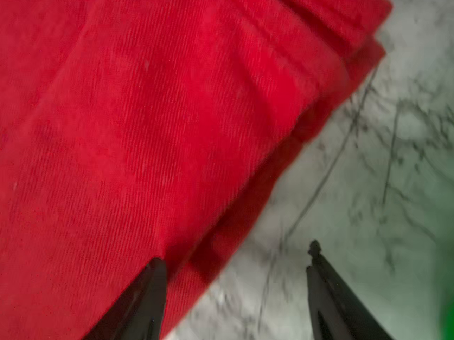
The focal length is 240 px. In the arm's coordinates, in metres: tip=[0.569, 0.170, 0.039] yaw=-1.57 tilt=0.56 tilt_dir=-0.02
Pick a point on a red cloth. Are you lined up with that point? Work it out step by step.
Red cloth: at (128, 72)
Where the gripper would land: (237, 251)
Offset right in the image ≈ -0.050 m
Offset up in the image ≈ 0.080 m
Image right, in the arm's axes = (cos(yaw), sin(yaw)) = (cos(-1.57), sin(-1.57)) = (0.001, -1.000)
Image up, in the arm's axes = (-sin(yaw), cos(yaw)) = (1.000, 0.001)
Move = offset right * image right + offset up * image up = -0.050 * (0.001, -1.000) + 0.080 * (1.000, 0.001) = (0.080, 0.050) m
Target = tip + move = (0.569, 0.170) + (0.080, 0.050) = (0.649, 0.220) m
Distance to move = sqrt(0.080^2 + 0.050^2) = 0.094 m
Lined up (within 0.02 m)? 0.094 >= 0.02, so no
